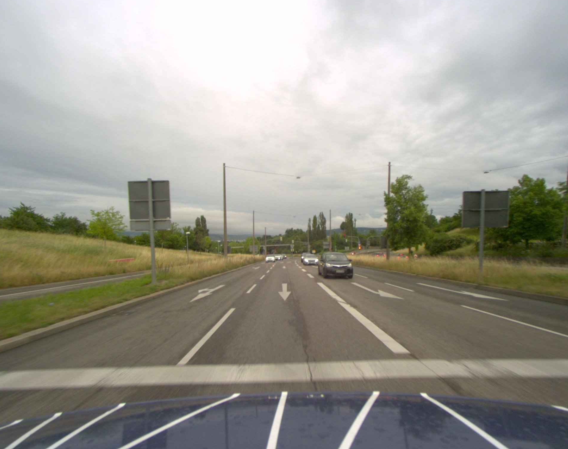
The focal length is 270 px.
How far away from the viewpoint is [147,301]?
909 centimetres

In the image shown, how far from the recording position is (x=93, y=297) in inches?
375

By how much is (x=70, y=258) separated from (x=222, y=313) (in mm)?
17750

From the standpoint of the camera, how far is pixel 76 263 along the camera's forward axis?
57.6 ft

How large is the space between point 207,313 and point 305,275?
13.0 m

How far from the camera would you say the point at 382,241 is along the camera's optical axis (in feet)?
105

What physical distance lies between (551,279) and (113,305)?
1742cm

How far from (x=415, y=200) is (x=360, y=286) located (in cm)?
1364

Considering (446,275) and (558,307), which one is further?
(446,275)

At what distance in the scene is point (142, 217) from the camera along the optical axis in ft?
42.7

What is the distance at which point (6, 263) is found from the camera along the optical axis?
14496mm

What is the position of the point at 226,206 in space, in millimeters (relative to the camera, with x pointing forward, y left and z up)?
(31896, 6659, 1965)

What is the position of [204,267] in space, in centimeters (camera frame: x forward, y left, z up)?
(2126, 627, -344)

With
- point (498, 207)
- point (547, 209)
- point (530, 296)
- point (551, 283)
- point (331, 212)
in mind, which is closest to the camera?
point (530, 296)

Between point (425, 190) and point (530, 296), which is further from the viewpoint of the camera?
point (425, 190)

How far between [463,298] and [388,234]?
53.4ft

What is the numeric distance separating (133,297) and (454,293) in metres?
12.7

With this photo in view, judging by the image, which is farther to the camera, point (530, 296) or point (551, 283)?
point (551, 283)

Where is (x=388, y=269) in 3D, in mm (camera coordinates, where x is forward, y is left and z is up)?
(22800, -8955, -3881)

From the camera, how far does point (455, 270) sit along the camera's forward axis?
14561 millimetres

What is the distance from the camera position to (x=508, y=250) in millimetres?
38200

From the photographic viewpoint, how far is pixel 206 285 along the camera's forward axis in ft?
47.6

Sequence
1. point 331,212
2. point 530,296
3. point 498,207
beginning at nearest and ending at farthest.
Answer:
point 530,296
point 498,207
point 331,212
